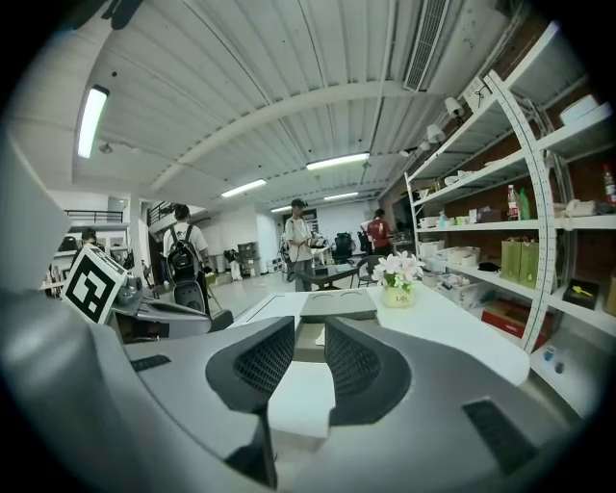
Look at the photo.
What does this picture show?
It shows a wide-angle view from a gripper of a bright workshop-like room with people, a white table with flowers, and stocked white shelves.
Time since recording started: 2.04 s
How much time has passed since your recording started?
2.04 seconds
Now determine: the container at (337, 306) or the spot at (317, 132), which is farther from the camera? Tell me briefly.
The spot at (317, 132) is the farther one.
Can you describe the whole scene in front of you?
I'm looking past my gripper fingers at a white table with a vase of pale flowers on it, in a large room with a white ceiling and bright strip lights. Several people are standing further back, one of them wearing a black backpack. White shelves holding bottles, boxes and other items line the right side.
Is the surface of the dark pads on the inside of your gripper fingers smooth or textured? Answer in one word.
Textured
